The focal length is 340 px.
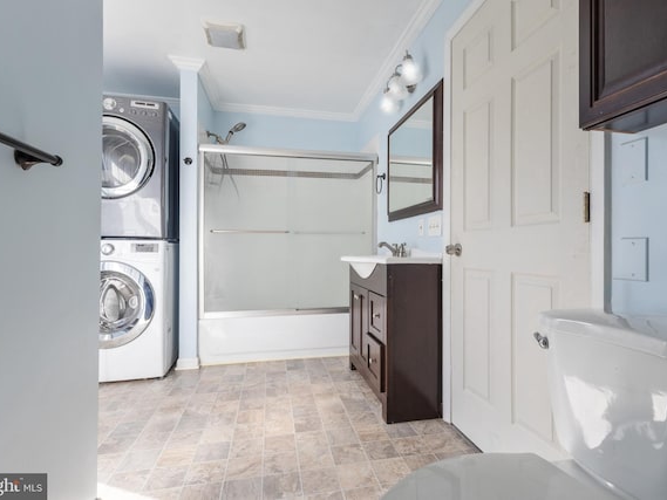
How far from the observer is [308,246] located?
10.8 ft

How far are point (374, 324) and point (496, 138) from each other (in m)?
1.19

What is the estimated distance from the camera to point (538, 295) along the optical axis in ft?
3.97

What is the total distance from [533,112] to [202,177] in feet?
7.98

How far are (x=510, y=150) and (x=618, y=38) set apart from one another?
66 cm

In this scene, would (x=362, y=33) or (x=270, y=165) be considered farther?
(x=270, y=165)

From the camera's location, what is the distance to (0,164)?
2.51ft

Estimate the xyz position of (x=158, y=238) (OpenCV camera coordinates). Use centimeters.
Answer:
(-129, -9, 251)

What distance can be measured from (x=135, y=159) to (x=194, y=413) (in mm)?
1839

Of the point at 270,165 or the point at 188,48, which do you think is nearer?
the point at 188,48

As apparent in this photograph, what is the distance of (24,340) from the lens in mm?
832

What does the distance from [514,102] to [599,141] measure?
0.47m

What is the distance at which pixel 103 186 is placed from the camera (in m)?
2.46

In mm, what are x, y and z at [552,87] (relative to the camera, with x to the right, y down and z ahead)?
(765, -568, 1150)

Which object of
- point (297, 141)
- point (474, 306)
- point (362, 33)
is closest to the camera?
point (474, 306)

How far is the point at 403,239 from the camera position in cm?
251

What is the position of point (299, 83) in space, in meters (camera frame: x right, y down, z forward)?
(-0.30, -1.51, 3.04)

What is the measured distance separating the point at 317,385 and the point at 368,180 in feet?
6.24

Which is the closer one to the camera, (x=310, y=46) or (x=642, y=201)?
(x=642, y=201)

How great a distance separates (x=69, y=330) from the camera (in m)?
1.02

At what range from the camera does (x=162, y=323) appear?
2.49 m

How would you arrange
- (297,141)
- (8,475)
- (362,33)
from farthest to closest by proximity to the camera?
(297,141) > (362,33) > (8,475)

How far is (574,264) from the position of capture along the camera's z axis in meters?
1.05
